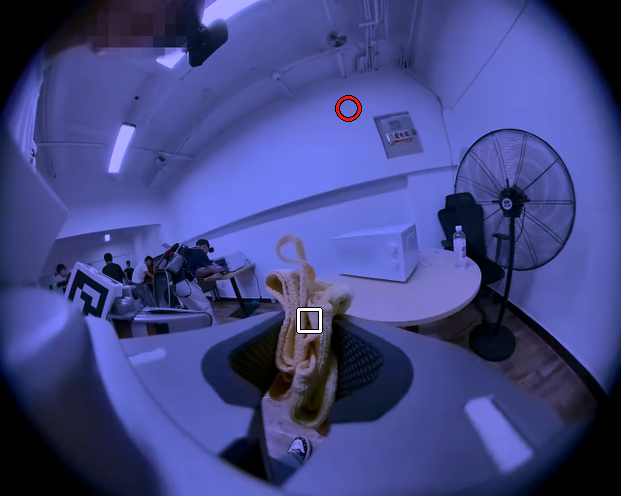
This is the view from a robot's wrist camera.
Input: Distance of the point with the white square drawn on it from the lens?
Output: 0.09 m
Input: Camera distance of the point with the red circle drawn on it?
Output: 1.42 m
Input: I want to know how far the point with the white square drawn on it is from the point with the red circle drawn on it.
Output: 2.24 m
